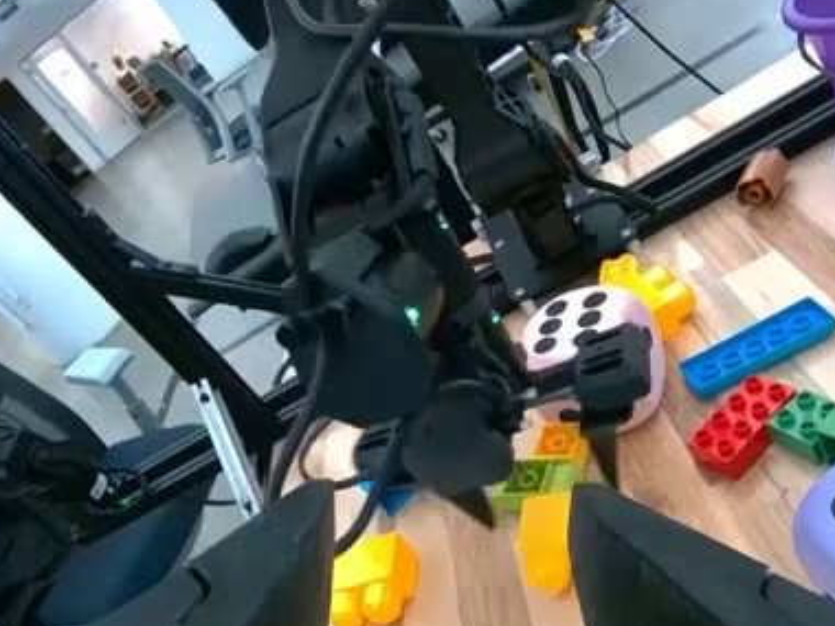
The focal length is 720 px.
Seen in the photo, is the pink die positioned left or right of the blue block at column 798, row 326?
Left.
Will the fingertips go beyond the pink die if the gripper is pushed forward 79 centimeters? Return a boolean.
True
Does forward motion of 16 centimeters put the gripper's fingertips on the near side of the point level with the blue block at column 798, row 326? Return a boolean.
True
